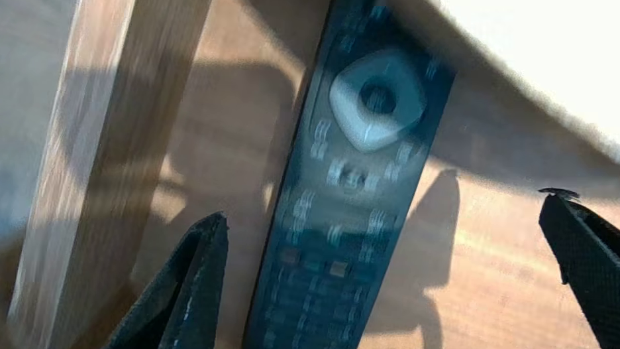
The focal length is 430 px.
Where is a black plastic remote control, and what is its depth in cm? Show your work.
Pixel: (376, 98)
Edge pixels: (287, 168), (410, 202)
Size in pixels = √((410 − 287)² + (202 − 168)²) = 128 px
True size ≈ 4.7 cm
Depth = focal length × true size ÷ size in pixels = 430 × 4.7 ÷ 128 = 15.8 cm
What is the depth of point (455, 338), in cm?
19.8
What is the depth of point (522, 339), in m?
0.196
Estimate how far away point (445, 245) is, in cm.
18.6
